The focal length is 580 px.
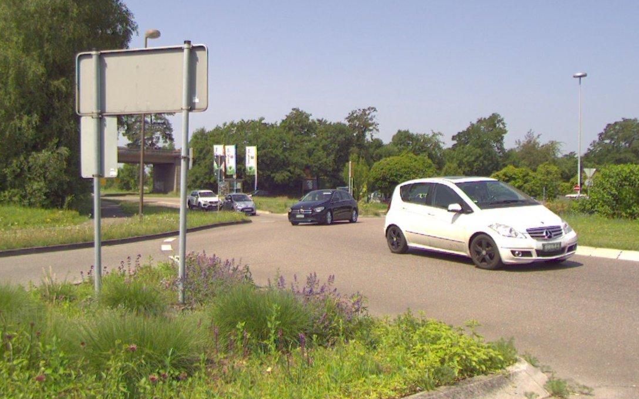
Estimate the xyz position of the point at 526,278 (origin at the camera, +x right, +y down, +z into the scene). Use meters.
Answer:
(3.01, 1.12, 9.08)

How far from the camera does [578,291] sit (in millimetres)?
8129

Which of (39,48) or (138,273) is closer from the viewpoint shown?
(138,273)

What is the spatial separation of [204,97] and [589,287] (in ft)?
18.8

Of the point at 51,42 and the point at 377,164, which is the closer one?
the point at 51,42

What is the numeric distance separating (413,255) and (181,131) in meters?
6.33

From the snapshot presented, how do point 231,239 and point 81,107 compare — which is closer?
point 81,107

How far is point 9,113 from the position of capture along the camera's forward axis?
2949 centimetres

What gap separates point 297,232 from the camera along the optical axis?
1722 centimetres

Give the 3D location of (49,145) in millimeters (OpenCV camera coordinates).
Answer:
(-14233, -2734, 28802)

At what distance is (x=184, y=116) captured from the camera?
6684 millimetres

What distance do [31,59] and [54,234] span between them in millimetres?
18047

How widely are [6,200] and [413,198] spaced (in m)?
23.4

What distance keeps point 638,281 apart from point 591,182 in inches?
478

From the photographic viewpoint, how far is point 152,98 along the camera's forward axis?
6.83m

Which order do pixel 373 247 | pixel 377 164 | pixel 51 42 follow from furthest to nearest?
pixel 377 164
pixel 51 42
pixel 373 247

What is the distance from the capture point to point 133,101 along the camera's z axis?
6792mm

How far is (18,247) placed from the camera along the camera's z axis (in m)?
12.8

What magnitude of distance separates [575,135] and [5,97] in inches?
2643

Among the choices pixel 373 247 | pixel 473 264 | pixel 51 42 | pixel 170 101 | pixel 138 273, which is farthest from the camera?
pixel 51 42

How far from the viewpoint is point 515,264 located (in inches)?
407

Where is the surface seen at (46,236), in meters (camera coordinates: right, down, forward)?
(-6.82, 0.91, 13.76)

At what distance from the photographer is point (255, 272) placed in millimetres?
9850
